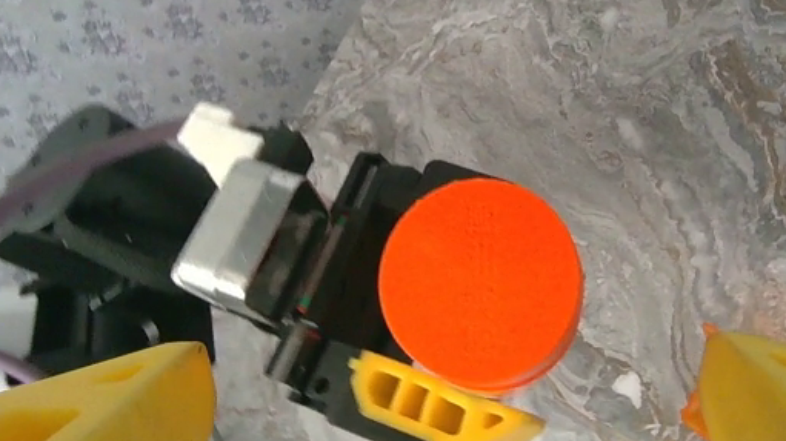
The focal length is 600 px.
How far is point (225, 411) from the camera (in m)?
0.633
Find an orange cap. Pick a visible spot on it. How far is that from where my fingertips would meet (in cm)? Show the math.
Where the fingertips would meet: pixel (456, 366), depth ≈ 9.3 cm
Orange cap: pixel (480, 269), depth ≈ 14.5 cm
Forward = object depth − fingertip depth = 14.5 − 9.3 = 5.2 cm
Right of the fingertips ≈ 0.6 cm
Down from the fingertips ≈ -0.4 cm
Total distance = √(forward² + right² + down²) = √(5.2² + 0.6² + (-0.4)²) = 5.2 cm
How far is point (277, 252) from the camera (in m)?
0.183
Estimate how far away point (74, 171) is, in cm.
22.3
